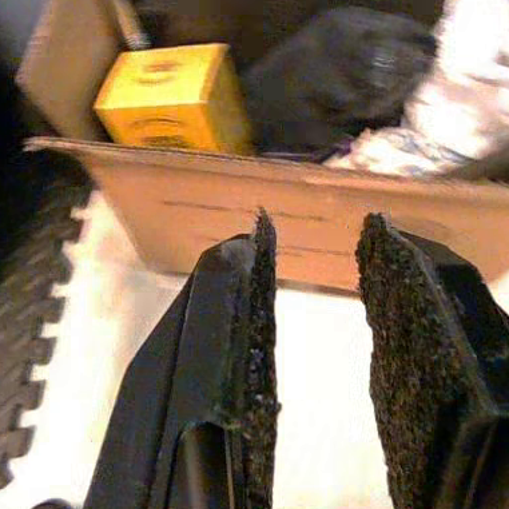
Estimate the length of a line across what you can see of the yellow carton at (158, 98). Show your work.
Actual size ≈ 12.7 cm
Opposite edges: (96, 98), (241, 98)
Size in pixels = 241 − 96 = 145 px
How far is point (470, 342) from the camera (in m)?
0.07
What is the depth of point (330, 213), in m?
0.46
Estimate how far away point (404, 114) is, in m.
0.47
